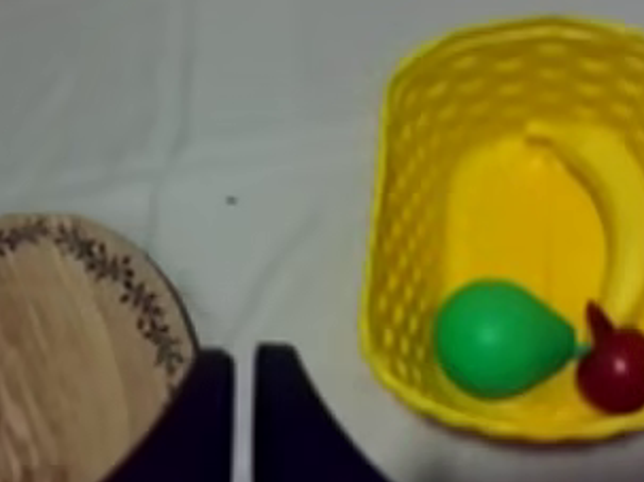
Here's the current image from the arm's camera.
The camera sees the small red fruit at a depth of 389mm.
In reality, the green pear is 64mm wide.
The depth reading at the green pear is 400mm.
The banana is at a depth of 448mm.
